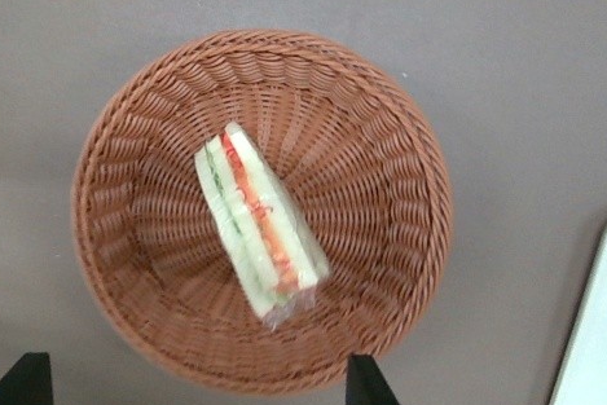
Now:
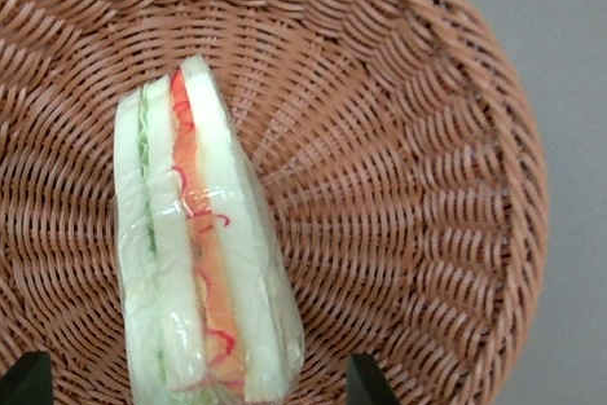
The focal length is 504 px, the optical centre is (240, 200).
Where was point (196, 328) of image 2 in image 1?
[269, 262]
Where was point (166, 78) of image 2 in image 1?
[217, 137]
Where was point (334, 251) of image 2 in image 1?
[336, 210]
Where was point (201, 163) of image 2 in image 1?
[251, 183]
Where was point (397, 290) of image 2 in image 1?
[381, 224]
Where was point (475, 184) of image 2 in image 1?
[404, 154]
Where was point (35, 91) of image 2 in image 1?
[142, 160]
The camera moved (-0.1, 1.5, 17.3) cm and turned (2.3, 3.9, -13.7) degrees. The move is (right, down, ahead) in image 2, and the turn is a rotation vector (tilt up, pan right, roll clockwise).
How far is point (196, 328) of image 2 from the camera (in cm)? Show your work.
Same point in image 1: (269, 262)
Lens distortion: small
Without the rotation = (269, 262) rotated by (-2.3, -3.9, 13.7) degrees = (217, 283)
Parallax in y = 283 - 328 = -45 px
Pixels from centre = 283 - 200 = 83 px
Depth = (focal length × move down - pixels from centre × move ahead) / parallax = (504 × 1.5 - 83 × 17.3) / (-45) = (756 - 1435.9) / (-45) = -679.9 / (-45) = 15.1 cm
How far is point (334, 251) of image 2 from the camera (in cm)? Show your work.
Same point in image 1: (336, 210)
Lens distortion: small
Without the rotation = (336, 210) rotated by (-2.3, -3.9, 13.7) degrees = (294, 248)
Parallax in x = 294 - 334 = -40 px
Pixels from centre = 294 - 240 = 54 px
Depth = (focal length × move right - pixels from centre × move ahead) / parallax = (504 × (-0.1) - 54 × 17.3) / (-40) = (-50.4 - 934.2) / (-40) = -984.6 / (-40) = 24.6 cm
